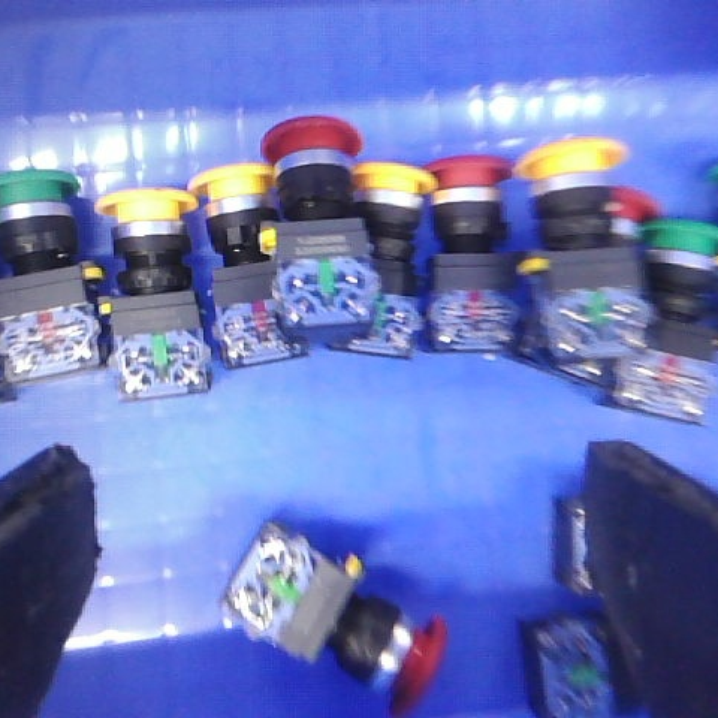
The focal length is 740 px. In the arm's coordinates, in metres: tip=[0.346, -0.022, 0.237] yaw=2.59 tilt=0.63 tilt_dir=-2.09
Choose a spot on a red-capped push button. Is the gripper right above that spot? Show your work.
Red-capped push button: at (334, 608)
Going straight down, the gripper lands at: (326, 535)
Error right in the picture ≈ 0.004 m
Error up in the picture ≈ -0.025 m
Picture right, in the arm's axes = (cos(yaw), sin(yaw)) = (cos(2.59), sin(2.59)) = (-0.852, 0.524)
Picture up, in the arm's axes = (-sin(yaw), cos(yaw)) = (-0.524, -0.852)
Move = error right * picture right + error up * picture up = 0.004 * (-0.852, 0.524) + (-0.025) * (-0.524, -0.852) = (0.010, 0.023) m
Target = tip + move = (0.346, -0.022) + (0.010, 0.023) = (0.356, 0.001) m
Distance to move = sqrt(0.010^2 + 0.023^2) = 0.025 m
Lined up (within 0.02 m)? 0.025 >= 0.02, so no
